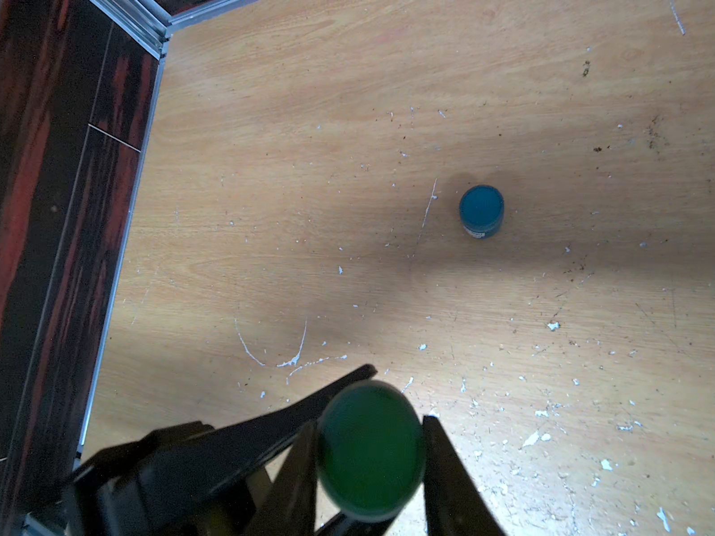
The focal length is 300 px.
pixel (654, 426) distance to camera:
20.2cm
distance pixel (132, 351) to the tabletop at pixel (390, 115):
44.1cm
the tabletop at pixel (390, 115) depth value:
31.9cm
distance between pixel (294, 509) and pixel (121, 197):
61.6cm
